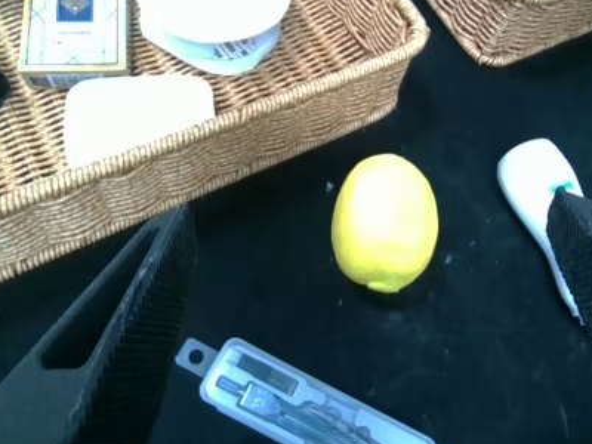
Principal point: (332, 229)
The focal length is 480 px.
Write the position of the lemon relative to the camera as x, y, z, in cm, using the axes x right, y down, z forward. (2.9, -1.2, 25.7)
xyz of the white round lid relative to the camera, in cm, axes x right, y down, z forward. (-7.8, -14.8, 31.0)
